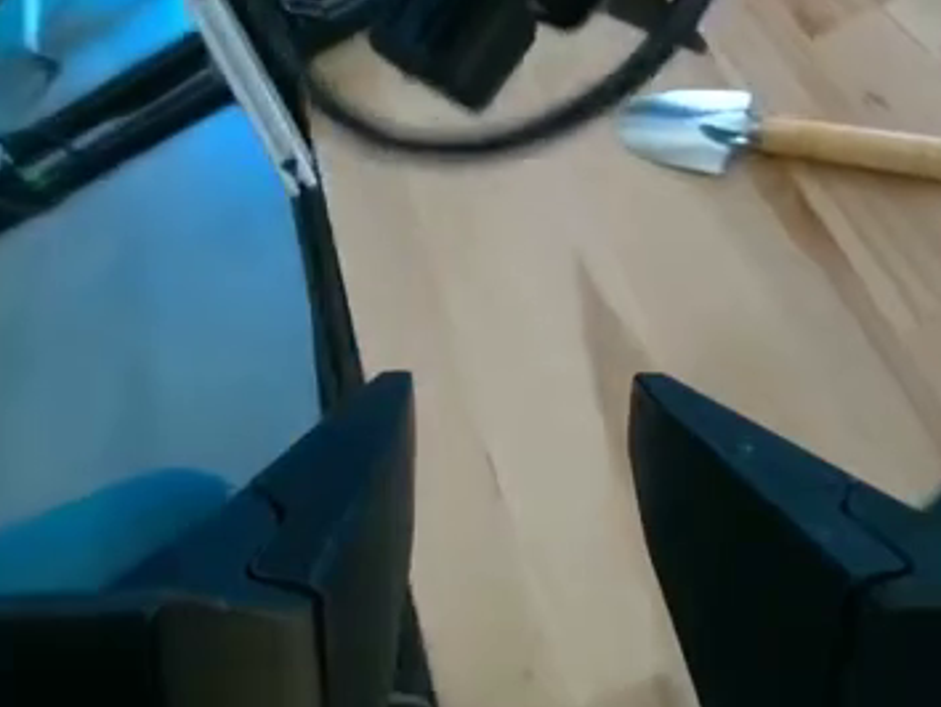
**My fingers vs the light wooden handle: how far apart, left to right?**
18.5 centimetres right

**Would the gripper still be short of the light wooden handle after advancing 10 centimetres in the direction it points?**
Yes

